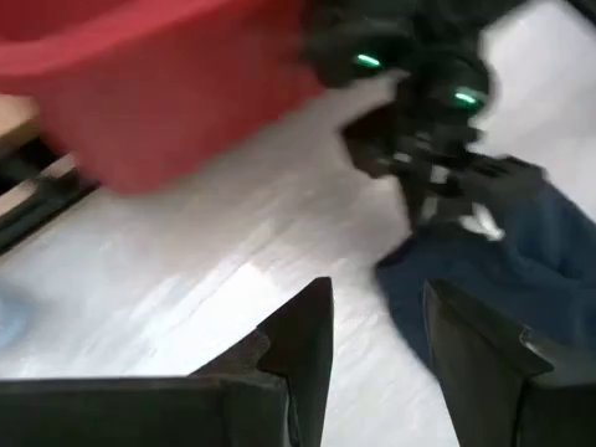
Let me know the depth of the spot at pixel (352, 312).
around 0.396 metres
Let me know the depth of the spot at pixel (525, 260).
around 0.410 metres
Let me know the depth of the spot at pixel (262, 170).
around 0.435 metres
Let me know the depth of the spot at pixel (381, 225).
around 0.431 metres
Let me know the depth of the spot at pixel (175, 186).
around 0.418 metres
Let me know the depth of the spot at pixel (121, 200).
around 0.408 metres
